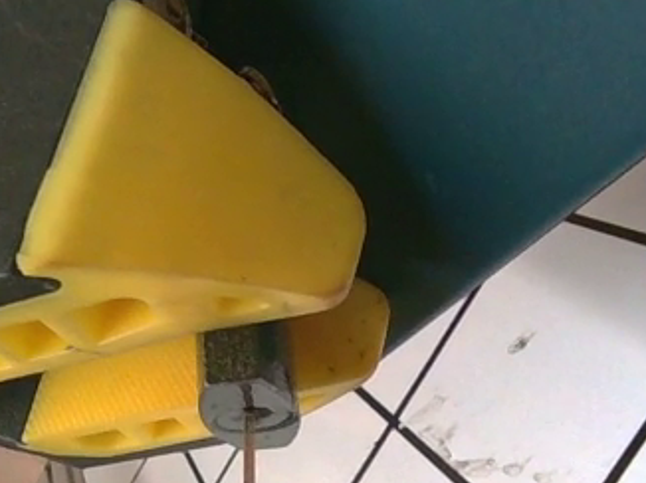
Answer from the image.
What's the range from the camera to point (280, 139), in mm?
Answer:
Depth: 96 mm.
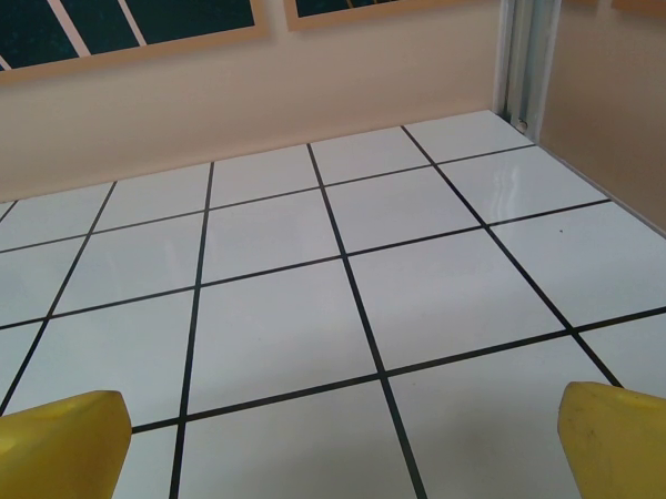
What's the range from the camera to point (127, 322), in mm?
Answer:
Depth: 272 mm.
